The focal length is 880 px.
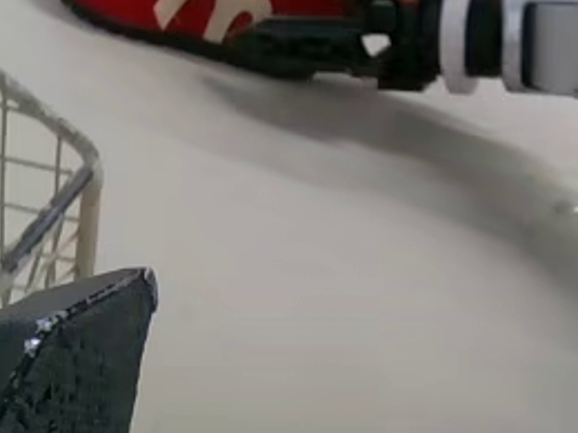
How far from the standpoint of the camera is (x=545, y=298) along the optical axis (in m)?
0.37

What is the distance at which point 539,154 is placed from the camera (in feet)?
1.60

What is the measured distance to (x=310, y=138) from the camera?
1.472 feet

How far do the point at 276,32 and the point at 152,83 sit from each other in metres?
0.07

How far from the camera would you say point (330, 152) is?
44.2cm

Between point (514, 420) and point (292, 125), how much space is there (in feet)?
0.68

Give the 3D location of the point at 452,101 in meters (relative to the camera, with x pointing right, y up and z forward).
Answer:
(0.098, 0.069, 0.519)

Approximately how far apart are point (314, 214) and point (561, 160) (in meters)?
0.17

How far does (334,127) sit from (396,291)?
0.430ft

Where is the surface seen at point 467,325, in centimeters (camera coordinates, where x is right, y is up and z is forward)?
(7.3, -4.4, 35.0)

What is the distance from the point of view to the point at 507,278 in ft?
1.25

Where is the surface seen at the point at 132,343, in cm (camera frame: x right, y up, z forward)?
(-1.7, -1.4, 9.7)

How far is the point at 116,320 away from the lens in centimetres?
9.2

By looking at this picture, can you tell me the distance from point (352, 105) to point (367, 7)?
5.7cm

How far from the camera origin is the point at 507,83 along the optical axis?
45.3 cm

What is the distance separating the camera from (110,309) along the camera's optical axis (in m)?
0.09

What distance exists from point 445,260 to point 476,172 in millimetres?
88

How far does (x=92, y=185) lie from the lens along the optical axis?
0.20 metres
